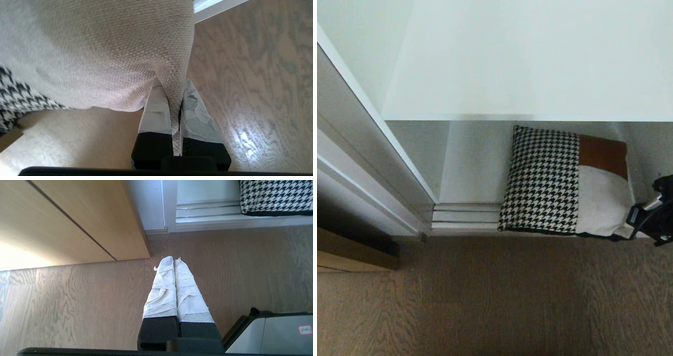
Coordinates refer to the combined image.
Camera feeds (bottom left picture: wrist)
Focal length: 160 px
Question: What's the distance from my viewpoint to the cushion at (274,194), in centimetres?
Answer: About 57.0 centimetres

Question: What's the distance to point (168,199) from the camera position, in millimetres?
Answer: About 512 millimetres

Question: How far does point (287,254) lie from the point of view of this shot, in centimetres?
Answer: About 69.1 centimetres

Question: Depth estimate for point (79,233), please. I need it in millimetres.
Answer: About 462 millimetres

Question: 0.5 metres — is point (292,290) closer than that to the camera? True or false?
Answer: False

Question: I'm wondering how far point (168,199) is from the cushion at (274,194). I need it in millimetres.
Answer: About 391 millimetres

